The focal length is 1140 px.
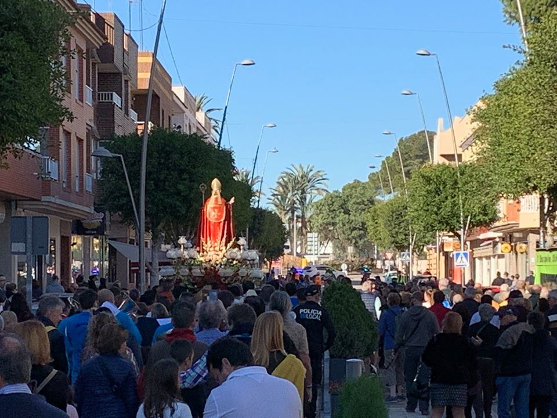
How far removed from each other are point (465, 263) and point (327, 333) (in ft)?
98.0

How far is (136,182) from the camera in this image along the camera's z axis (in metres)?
45.0

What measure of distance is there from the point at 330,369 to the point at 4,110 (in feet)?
25.1

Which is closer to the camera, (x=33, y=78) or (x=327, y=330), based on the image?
(x=327, y=330)

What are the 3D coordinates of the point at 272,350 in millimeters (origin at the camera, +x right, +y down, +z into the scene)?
(-43, 987, 7984)

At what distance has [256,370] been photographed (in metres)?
6.11

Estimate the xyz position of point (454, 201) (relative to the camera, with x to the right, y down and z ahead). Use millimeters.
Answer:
(9442, -421, 61500)

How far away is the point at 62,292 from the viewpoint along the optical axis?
979 inches

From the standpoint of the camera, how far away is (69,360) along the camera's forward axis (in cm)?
1044

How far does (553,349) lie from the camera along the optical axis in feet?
45.0

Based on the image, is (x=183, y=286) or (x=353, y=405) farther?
(x=183, y=286)

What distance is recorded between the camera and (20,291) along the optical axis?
102 ft

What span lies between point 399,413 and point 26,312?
6223 mm

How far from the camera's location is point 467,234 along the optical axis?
66.9m

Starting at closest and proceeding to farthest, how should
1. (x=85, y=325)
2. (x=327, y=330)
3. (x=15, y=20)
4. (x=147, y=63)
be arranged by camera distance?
(x=85, y=325)
(x=327, y=330)
(x=15, y=20)
(x=147, y=63)

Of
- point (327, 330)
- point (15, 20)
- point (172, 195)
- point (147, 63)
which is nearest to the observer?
point (327, 330)

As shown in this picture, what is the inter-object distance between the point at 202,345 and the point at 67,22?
523 inches

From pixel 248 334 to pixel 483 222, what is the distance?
167ft

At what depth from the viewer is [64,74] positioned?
21.3 m

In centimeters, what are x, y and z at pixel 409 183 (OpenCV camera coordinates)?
(769, -151, 6694)

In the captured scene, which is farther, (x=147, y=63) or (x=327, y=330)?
(x=147, y=63)

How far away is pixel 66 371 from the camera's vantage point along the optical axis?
380 inches

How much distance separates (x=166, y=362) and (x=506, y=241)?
180 ft
